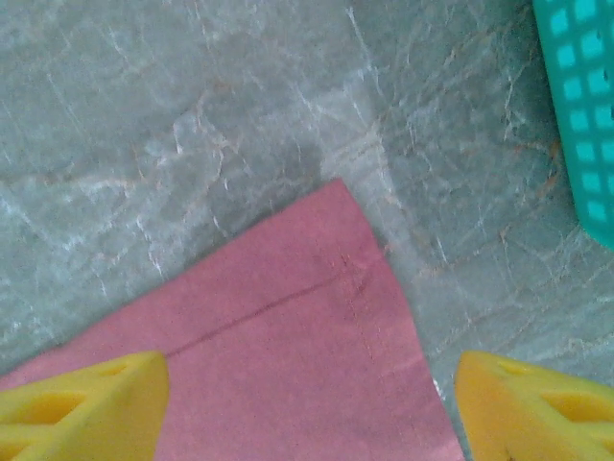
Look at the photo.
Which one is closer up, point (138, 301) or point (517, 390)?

point (517, 390)

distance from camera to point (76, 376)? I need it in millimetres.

about 76 mm

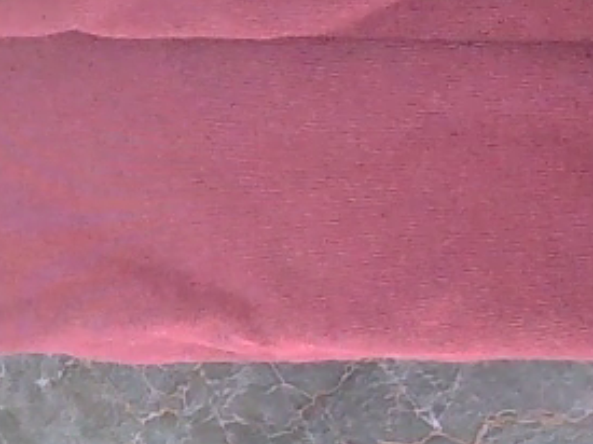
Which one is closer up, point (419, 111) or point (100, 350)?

point (419, 111)

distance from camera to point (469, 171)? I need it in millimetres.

about 152 mm

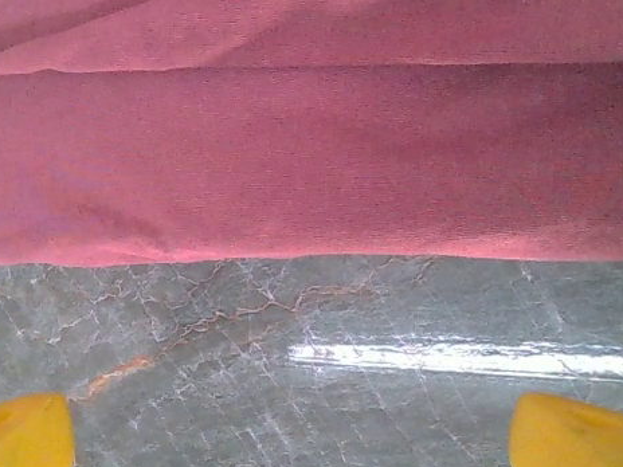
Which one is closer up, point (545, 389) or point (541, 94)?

point (541, 94)

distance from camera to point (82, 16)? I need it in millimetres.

about 179 mm

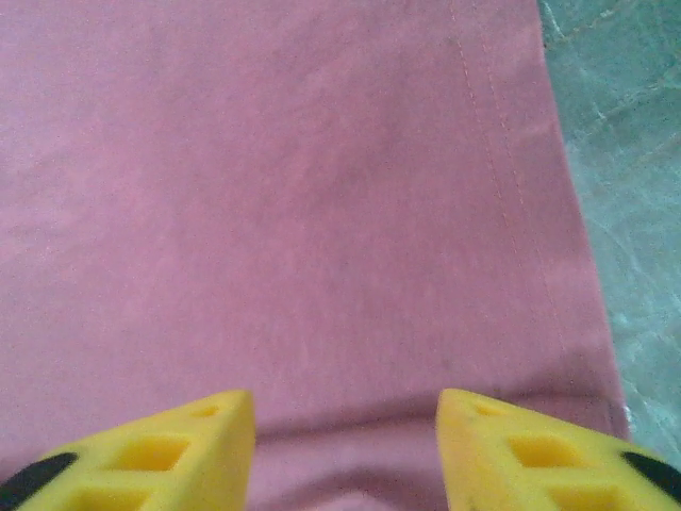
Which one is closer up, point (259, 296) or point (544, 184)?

point (544, 184)

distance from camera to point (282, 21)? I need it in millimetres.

about 135 mm

